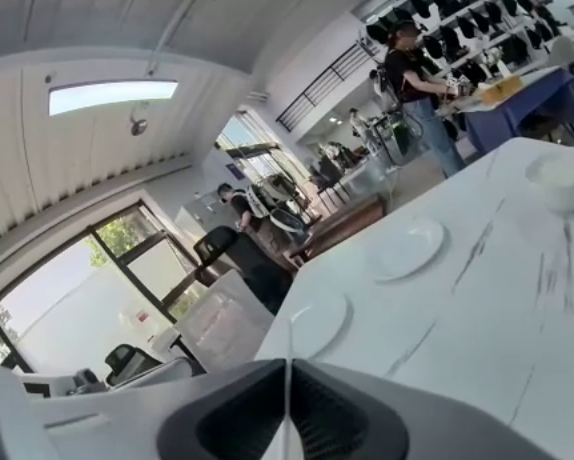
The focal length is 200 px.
**Going by depth from the camera, is the point at (279, 296) the nearer one relative to the point at (392, 170)?**
yes

**Could you estimate how far the point at (426, 255) is from the camera? Roughly is fine.**
0.3 meters

**depth check: the point at (398, 287) vs the point at (205, 128), which is farther**
the point at (205, 128)

**How much extra distance from the camera does the point at (229, 116) have compared with the point at (308, 326)? Roughly is fine.**
2.7 meters

**What is the distance between the point at (398, 287) and the point at (229, 116), measured point to point? Roughly is fine.**
3.5 meters

**Find the distance between the point at (205, 128) and the point at (426, 255). Roughly is fine.**
3.8 meters

